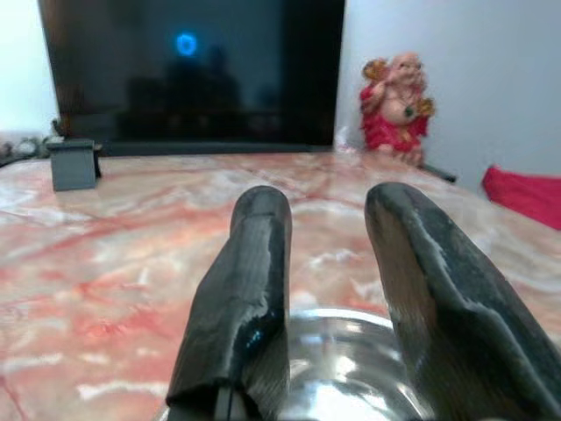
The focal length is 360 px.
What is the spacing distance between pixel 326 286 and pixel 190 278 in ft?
0.421

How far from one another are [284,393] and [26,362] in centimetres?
24.3

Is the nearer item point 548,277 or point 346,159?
point 548,277

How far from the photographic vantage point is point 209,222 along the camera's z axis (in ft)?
1.489

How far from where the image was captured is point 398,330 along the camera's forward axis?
3.43 inches

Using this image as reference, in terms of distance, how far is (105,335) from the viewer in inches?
10.14

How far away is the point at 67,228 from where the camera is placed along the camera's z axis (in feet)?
1.413

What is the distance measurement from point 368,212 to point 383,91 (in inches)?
54.44

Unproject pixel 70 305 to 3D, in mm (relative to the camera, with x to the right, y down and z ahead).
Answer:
(-175, 84, 290)

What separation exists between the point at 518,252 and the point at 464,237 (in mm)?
410

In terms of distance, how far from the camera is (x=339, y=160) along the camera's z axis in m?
0.826

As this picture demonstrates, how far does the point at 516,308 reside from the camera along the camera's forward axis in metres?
0.061

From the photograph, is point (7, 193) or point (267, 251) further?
point (7, 193)

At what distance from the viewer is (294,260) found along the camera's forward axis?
366mm

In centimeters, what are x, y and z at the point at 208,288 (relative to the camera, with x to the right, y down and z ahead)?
(-1.3, 1.6, 6.5)

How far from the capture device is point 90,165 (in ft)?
1.889

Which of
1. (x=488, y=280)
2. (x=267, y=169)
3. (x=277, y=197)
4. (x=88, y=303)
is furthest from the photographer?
(x=267, y=169)

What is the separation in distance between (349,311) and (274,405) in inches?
5.71

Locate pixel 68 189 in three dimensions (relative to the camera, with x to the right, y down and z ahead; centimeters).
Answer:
(-34.3, -2.5, 56.4)

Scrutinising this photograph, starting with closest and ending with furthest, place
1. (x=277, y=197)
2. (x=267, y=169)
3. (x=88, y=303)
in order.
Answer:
1. (x=277, y=197)
2. (x=88, y=303)
3. (x=267, y=169)

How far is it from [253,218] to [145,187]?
1.825 ft

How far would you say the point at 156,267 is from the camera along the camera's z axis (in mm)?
349
